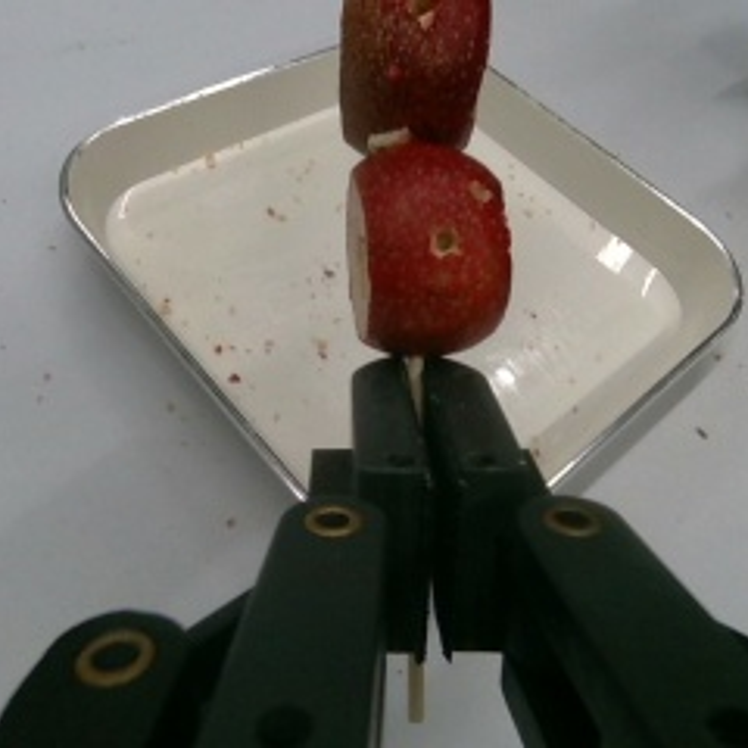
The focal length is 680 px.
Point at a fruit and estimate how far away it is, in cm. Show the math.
Position in the image: (428, 222)
Opposite edges: (428, 144), (428, 353)
Size in pixels = 353 - 144 = 209 px
True size ≈ 2.7 cm
Depth = focal length · true size / size in pixels = 680 · 2.7 / 209 = 8.8 cm
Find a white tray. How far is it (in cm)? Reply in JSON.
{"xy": [204, 182], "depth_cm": 20.4}
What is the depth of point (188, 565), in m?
0.143
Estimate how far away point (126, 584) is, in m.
0.139
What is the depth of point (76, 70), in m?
0.229
